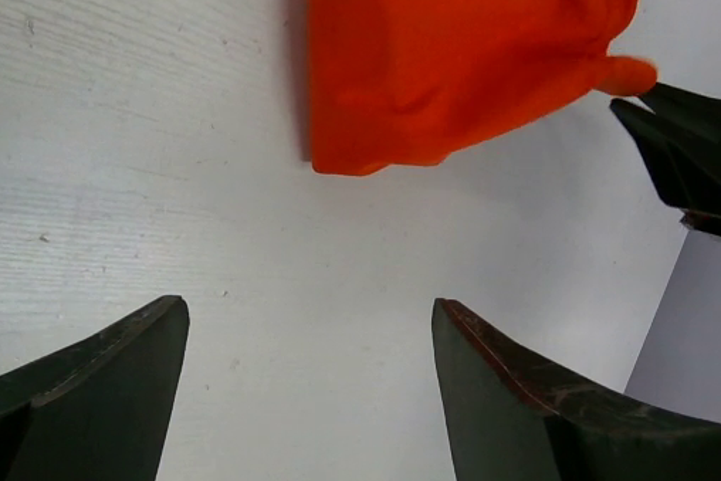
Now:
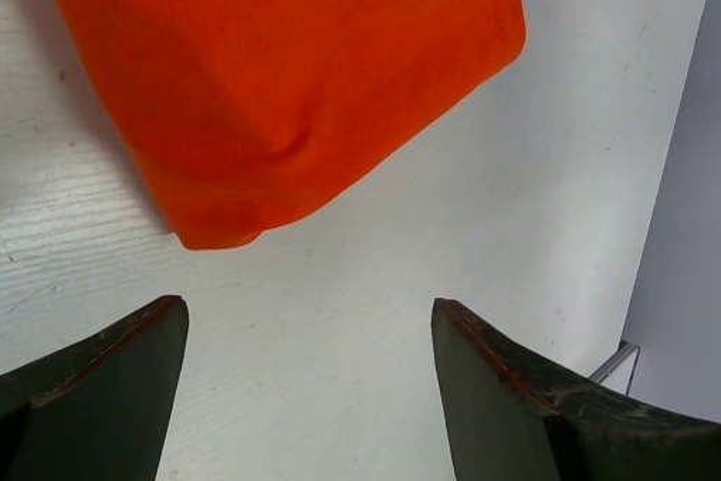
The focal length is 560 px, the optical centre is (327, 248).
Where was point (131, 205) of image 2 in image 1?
[289, 128]
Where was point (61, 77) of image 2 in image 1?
[284, 25]
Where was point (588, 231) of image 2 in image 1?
[586, 332]
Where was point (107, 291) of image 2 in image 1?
[253, 182]
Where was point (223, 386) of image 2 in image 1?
[293, 305]
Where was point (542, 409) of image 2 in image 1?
on the gripper
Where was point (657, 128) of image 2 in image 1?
[658, 266]
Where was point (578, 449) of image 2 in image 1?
on the gripper
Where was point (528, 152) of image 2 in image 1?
[553, 231]
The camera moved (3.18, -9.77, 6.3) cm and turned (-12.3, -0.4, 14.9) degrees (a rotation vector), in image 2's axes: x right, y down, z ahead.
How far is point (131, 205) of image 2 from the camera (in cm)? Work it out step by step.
Same point in image 1: (289, 128)
Lens distortion: small
With the camera's turn undone = (289, 128) rotated by (12.3, 0.4, -14.9) degrees = (242, 10)
Parallax in y = 10 - 205 = -195 px
Pixels from centre = 10 - 248 = -238 px
Depth = (focal length · move down - pixels from centre · move ahead) / parallax = (560 · (-9.77) - (-238) · 6.3) / (-195) = (-5471.2 - (-1499.4)) / (-195) = -3971.8 / (-195) = 20.4 cm
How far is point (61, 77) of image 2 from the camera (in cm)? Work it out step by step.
Same point in image 1: (284, 25)
Lens distortion: small
With the camera's turn undone = (284, 25) rotated by (12.3, 0.4, -14.9) degrees = (204, -107)
Parallax in y = -107 - 77 = -184 px
Pixels from centre = -107 - 248 = -355 px
Depth = (focal length · move down - pixels from centre · move ahead) / parallax = (560 · (-9.77) - (-355) · 6.3) / (-184) = (-5471.2 - (-2236.5)) / (-184) = -3234.7 / (-184) = 17.6 cm
